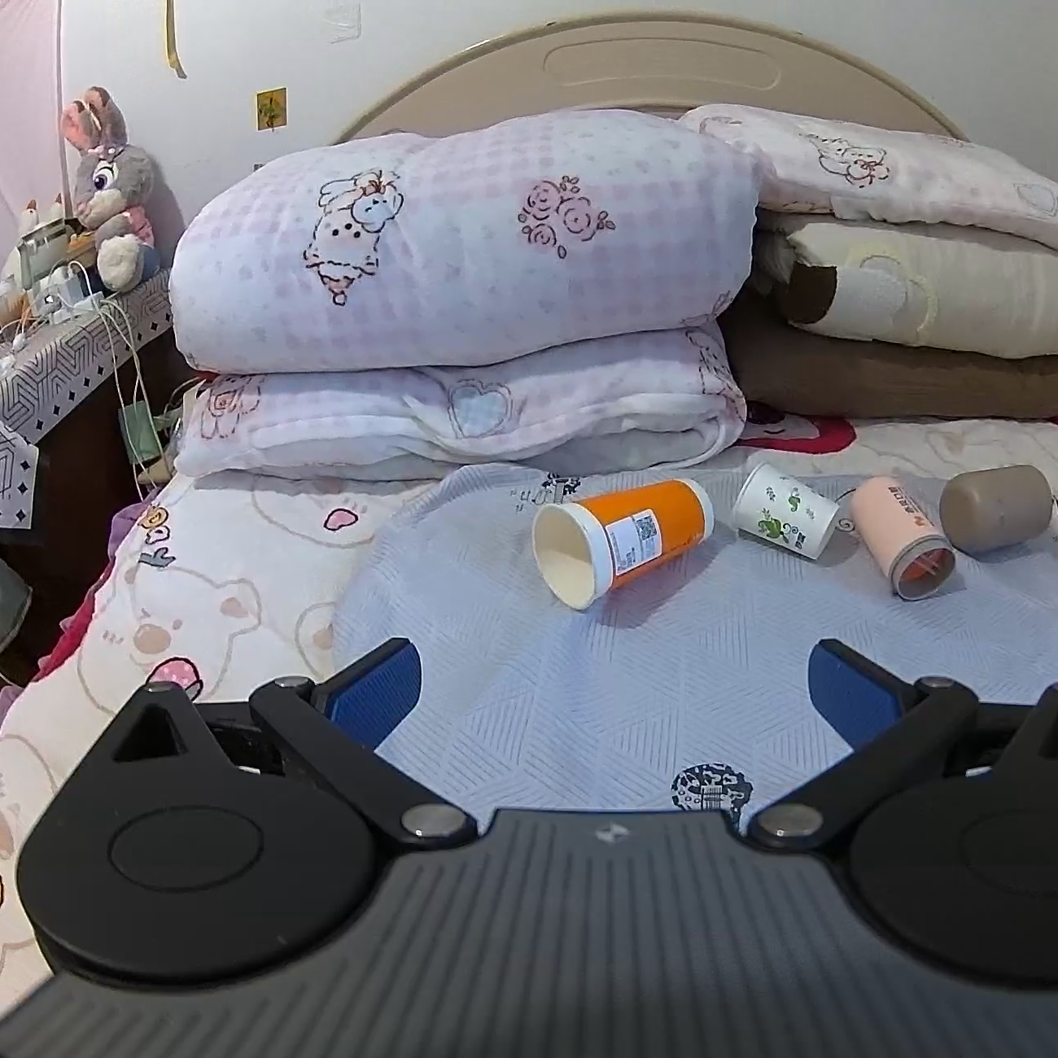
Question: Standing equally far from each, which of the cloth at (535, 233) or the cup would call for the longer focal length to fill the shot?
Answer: the cup

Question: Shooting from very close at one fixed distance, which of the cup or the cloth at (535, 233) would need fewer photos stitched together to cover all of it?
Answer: the cup

